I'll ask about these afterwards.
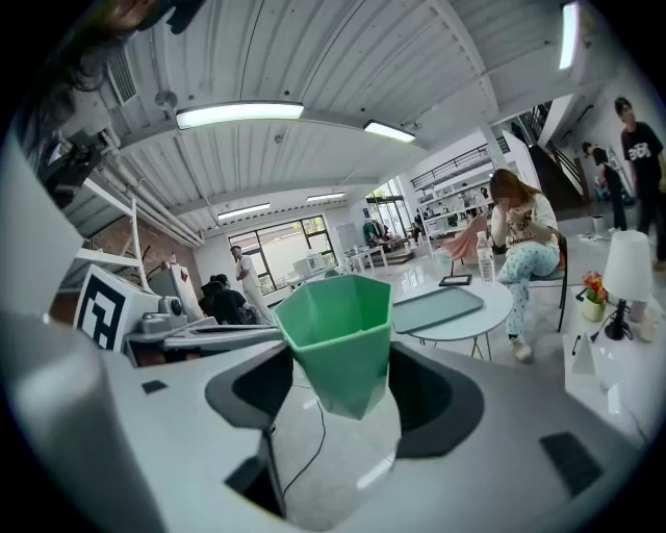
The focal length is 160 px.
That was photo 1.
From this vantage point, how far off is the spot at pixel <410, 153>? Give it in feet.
10.8
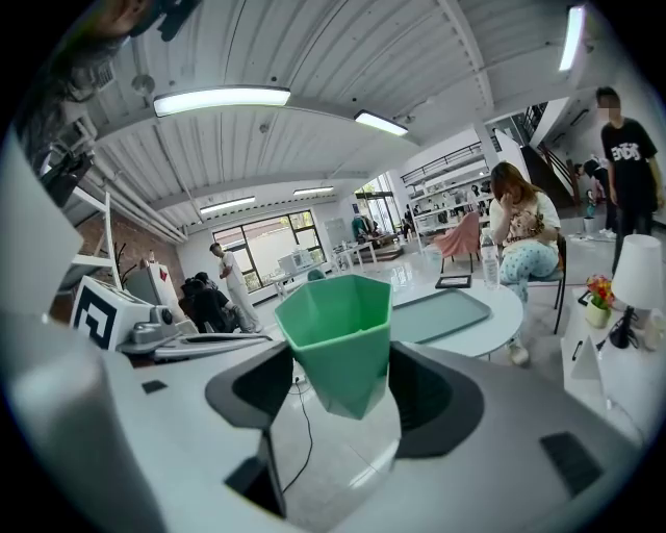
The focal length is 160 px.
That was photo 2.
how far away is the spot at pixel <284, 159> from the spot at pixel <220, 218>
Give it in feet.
8.9
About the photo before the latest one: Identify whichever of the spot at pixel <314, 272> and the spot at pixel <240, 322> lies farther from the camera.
spot at pixel <314, 272>
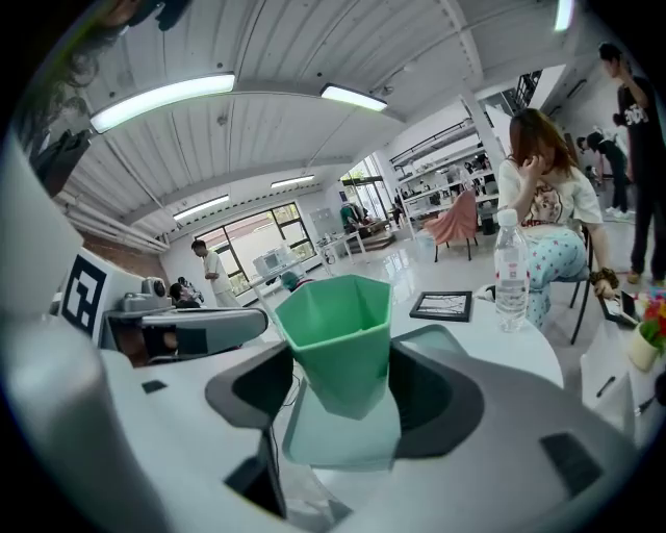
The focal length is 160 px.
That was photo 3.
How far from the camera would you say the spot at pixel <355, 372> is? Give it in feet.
0.2
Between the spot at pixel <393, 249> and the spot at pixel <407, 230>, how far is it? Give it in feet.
2.4
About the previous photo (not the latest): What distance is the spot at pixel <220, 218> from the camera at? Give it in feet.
12.5
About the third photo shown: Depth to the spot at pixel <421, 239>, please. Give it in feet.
9.8
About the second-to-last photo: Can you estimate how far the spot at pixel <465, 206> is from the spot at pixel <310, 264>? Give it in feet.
10.9
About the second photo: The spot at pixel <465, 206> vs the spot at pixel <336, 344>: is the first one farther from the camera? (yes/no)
yes
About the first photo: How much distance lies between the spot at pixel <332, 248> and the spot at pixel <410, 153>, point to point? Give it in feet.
11.4
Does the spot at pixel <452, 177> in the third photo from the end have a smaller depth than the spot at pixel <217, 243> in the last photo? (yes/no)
yes
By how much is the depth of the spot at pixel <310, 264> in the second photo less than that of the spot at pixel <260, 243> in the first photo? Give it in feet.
6.9
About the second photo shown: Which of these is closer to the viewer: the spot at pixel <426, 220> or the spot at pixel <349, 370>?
spot at pixel <349, 370>
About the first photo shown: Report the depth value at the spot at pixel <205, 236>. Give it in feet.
12.3
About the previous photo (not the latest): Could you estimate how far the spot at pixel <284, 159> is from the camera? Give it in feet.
8.5
